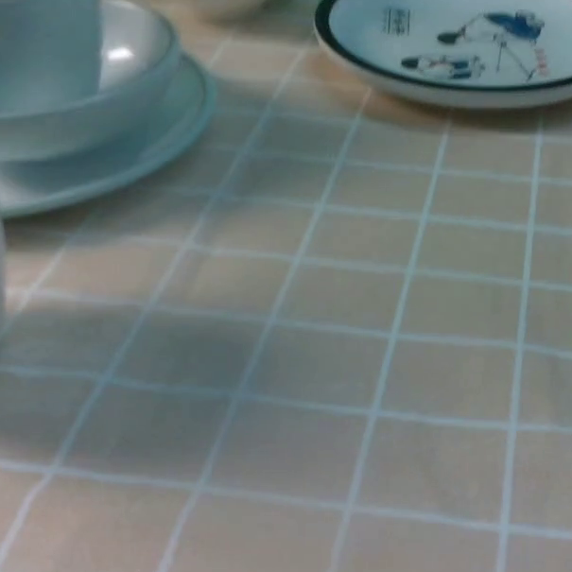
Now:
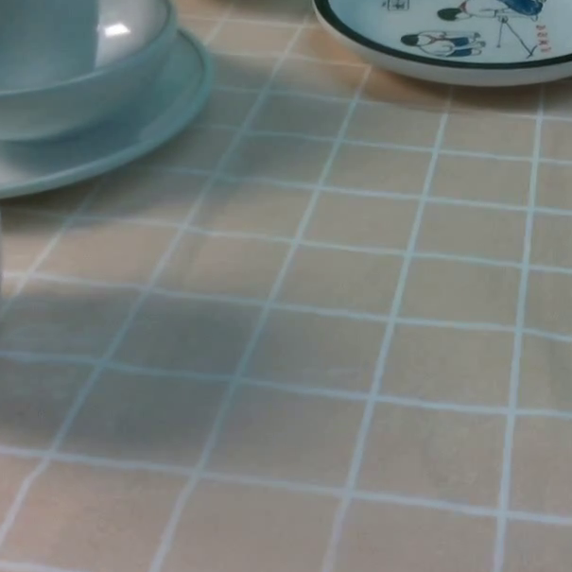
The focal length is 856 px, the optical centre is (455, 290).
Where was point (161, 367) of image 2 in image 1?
[163, 383]
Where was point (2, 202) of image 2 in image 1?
[6, 222]
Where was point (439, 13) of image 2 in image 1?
[438, 38]
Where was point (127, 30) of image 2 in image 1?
[130, 55]
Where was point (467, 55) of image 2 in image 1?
[466, 78]
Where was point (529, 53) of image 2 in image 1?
[528, 76]
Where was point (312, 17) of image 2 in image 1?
[314, 41]
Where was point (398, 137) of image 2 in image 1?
[399, 158]
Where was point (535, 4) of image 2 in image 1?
[534, 28]
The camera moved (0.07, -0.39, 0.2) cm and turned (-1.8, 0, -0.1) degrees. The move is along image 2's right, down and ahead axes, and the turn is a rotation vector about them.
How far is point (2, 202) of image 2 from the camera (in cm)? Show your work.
In image 1: (6, 222)
Lens distortion: small
Corrected for the turn = (6, 222) rotated by (1.8, 0, 0.1) degrees = (5, 194)
Parallax in y = 194 - 202 = -8 px, too small to triangulate
Estimated depth ≈ 37.1 cm
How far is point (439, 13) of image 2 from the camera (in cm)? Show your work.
In image 1: (438, 38)
Lens distortion: small
Corrected for the turn = (438, 38) rotated by (1.8, 0, 0.1) degrees = (438, 8)
Parallax in y = 8 - 13 = -5 px, too small to triangulate
Estimated depth ≈ 50.7 cm
